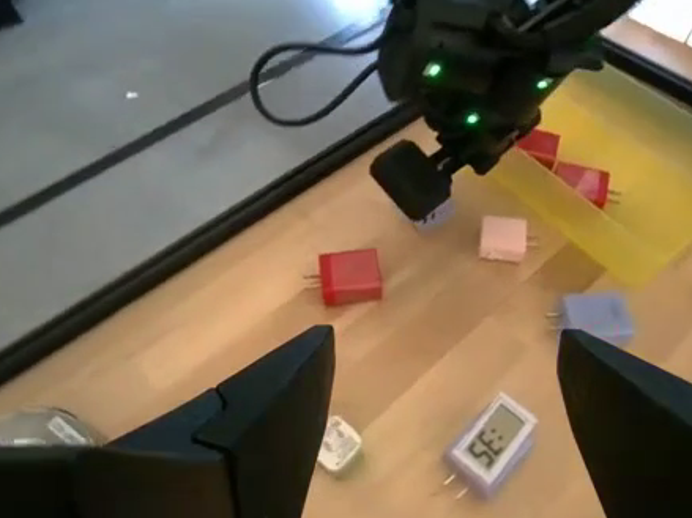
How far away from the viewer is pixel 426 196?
1.300 feet

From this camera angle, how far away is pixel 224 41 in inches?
88.12

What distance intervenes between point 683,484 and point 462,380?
0.382 metres

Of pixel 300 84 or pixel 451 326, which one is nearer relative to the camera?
pixel 451 326

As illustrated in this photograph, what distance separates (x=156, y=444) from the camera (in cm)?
6.1

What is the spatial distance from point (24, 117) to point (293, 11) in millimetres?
1177

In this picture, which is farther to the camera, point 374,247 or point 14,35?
point 14,35

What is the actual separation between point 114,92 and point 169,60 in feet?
0.856

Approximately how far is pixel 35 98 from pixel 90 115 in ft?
0.899

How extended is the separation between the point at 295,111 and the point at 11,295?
108.5 centimetres

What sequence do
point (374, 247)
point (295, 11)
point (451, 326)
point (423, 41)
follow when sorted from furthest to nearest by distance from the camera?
point (295, 11), point (374, 247), point (451, 326), point (423, 41)

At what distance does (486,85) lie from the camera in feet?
1.136

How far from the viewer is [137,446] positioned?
2.38 inches

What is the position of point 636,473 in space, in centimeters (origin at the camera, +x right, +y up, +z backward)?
(4.4, -3.2, -7.2)

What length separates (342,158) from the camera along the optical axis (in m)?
0.583

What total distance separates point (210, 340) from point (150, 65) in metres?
2.020

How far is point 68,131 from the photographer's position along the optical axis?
77.29 inches

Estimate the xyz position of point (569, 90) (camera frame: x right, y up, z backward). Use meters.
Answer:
(0.284, 0.215, -0.621)

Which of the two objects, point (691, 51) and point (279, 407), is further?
point (691, 51)

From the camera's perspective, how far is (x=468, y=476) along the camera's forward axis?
1.190ft

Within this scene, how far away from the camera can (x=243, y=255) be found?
1.729 ft

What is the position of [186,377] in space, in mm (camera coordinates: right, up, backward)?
(-137, -103, -457)

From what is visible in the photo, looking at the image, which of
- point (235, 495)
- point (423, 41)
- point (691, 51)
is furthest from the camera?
point (691, 51)
